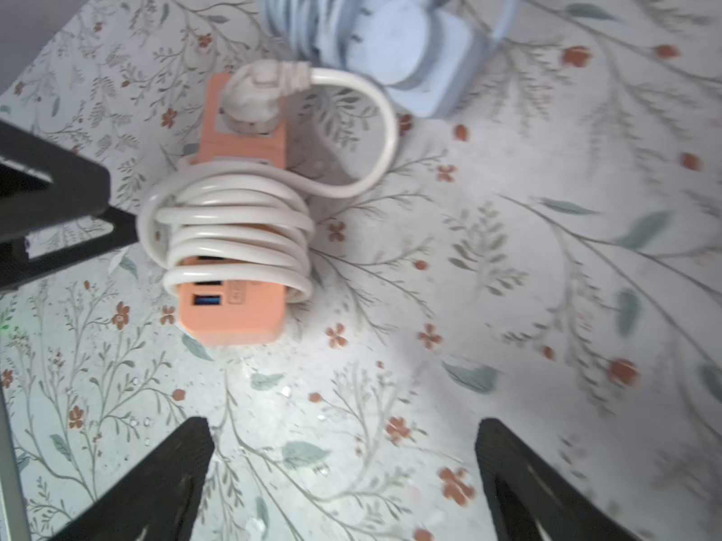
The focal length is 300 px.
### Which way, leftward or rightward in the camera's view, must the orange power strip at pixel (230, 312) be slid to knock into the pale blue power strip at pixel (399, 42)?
rightward

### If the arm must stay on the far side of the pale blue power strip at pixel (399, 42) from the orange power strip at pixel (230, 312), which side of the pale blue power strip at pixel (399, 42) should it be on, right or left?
right

